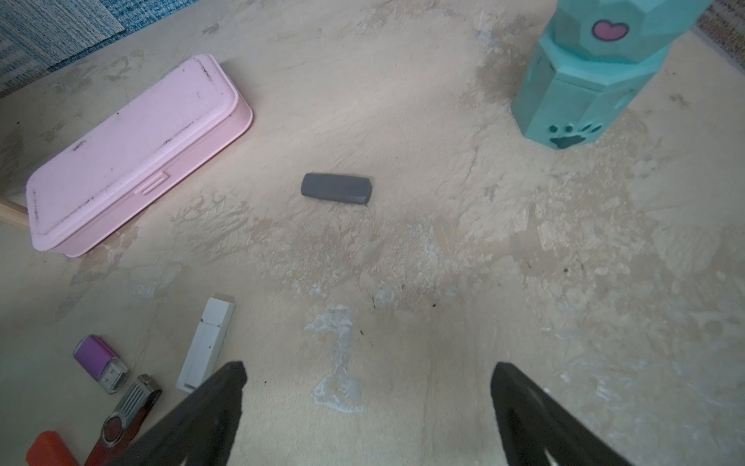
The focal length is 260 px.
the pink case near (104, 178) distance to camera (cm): 22
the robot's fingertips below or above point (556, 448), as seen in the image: above
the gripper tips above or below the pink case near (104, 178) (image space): below
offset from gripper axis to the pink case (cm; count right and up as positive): (-22, 3)
